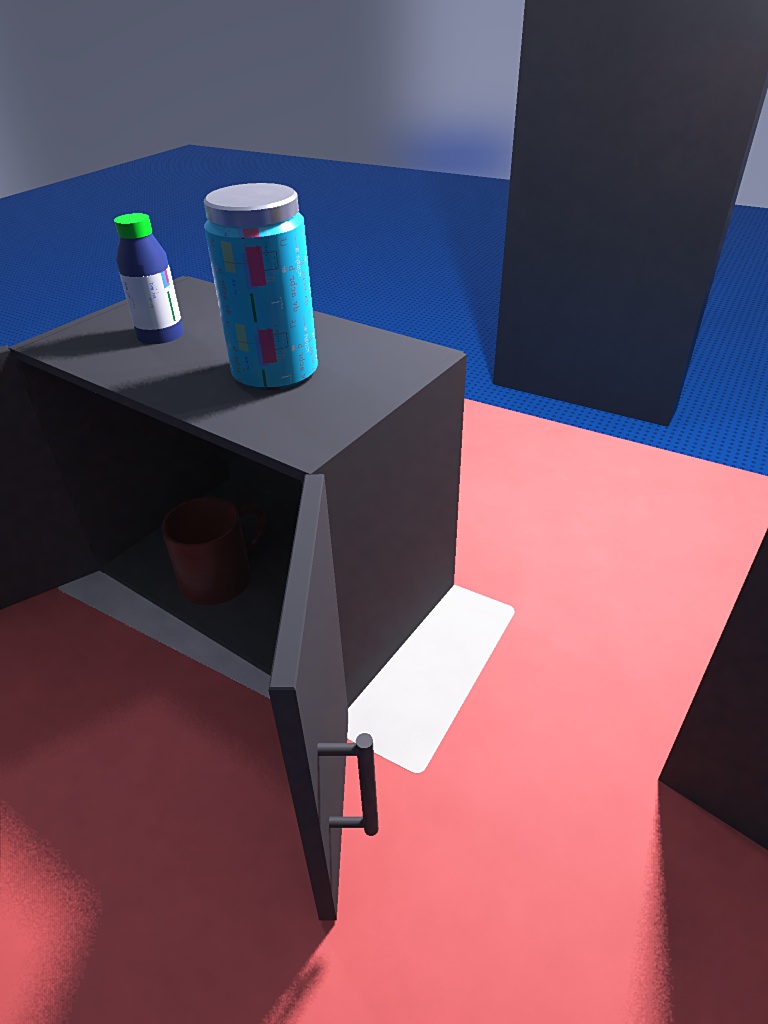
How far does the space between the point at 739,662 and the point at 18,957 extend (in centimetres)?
59.0

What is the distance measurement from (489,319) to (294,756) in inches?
111.21

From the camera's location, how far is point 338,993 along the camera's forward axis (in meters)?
0.50

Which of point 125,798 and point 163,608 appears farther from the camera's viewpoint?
point 163,608

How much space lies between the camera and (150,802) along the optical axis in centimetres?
61.7

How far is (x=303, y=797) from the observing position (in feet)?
1.36

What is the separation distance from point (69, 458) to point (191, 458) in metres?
0.18

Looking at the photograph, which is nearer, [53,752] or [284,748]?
[284,748]

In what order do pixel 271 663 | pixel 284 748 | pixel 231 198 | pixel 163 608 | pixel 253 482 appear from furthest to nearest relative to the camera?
pixel 253 482 → pixel 163 608 → pixel 271 663 → pixel 231 198 → pixel 284 748

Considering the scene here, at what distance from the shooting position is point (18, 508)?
0.75 metres

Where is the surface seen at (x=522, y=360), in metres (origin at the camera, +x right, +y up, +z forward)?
(0.492, 0.538, 2.408)

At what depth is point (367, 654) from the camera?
0.68m

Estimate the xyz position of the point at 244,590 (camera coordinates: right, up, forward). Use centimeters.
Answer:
(-16.6, -9.3, 80.8)

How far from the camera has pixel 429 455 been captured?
63.8 cm

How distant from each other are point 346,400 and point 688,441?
6.341 ft

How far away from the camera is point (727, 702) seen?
0.52 m

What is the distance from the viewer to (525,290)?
2.26m
